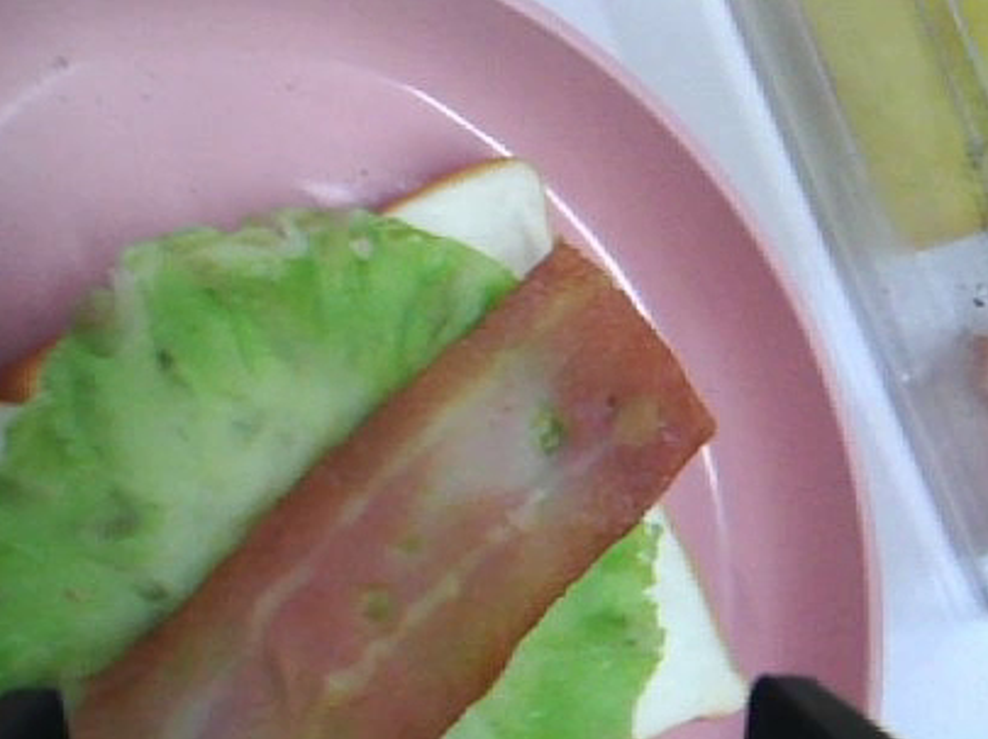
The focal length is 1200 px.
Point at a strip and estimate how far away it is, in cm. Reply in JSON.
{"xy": [252, 730], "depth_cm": 16.9}
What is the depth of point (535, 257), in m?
0.21
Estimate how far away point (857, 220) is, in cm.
27.6
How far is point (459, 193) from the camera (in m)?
0.20
